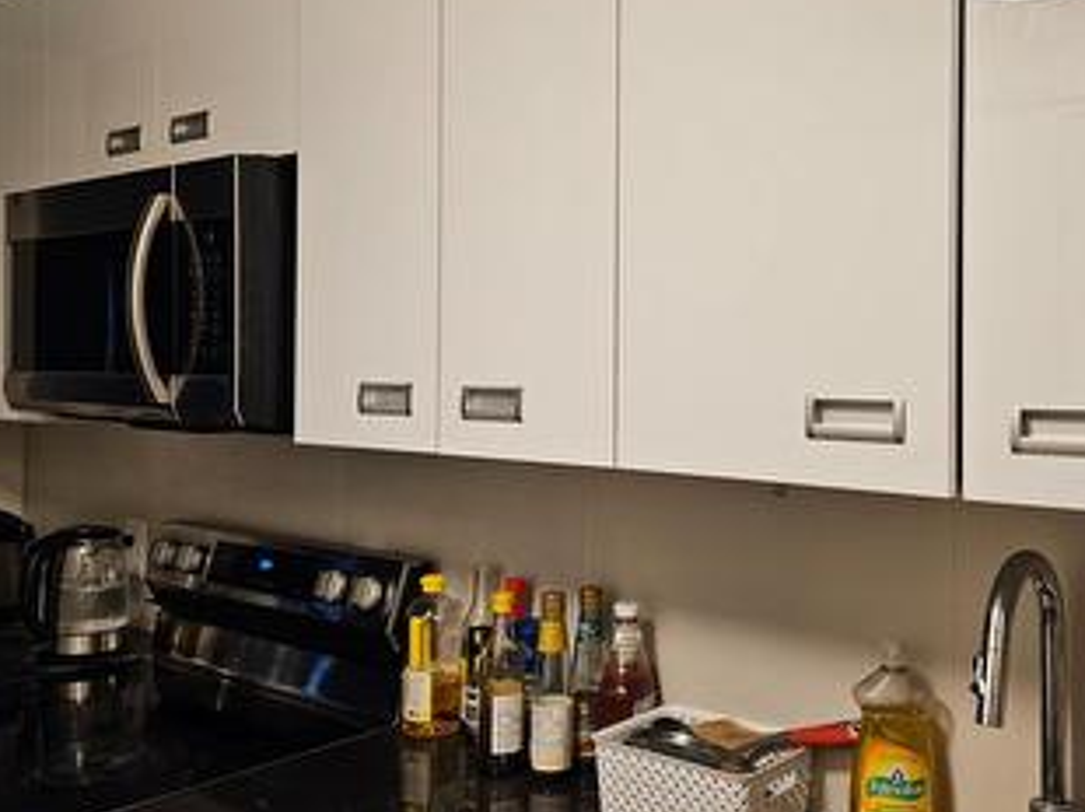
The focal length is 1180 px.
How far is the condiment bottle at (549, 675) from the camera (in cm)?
157.5
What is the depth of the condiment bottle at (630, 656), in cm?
160.9
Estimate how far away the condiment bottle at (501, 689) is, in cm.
159.1
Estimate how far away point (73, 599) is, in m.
2.197
